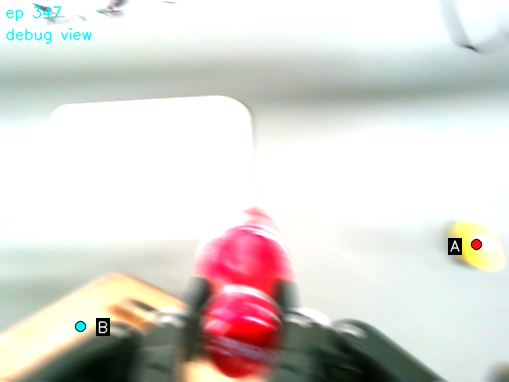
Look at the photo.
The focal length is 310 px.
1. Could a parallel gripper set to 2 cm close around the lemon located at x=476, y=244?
No
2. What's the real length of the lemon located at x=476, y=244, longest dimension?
Roughly 8.8 cm
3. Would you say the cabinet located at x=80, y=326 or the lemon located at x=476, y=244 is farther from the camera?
The lemon
